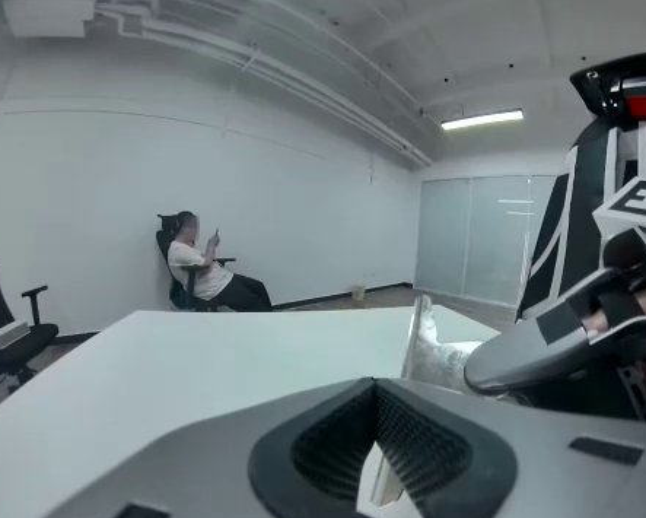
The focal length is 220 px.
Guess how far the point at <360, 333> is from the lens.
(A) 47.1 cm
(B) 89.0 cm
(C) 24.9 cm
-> (A) 47.1 cm
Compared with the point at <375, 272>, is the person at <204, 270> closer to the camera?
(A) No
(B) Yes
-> (B) Yes
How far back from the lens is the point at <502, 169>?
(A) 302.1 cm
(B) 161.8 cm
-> (A) 302.1 cm
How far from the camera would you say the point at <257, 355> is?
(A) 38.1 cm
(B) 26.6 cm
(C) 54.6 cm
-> (A) 38.1 cm
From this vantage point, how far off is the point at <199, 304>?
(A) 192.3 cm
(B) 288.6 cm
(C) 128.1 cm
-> (A) 192.3 cm
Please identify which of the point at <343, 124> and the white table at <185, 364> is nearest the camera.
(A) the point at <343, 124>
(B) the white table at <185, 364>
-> (B) the white table at <185, 364>
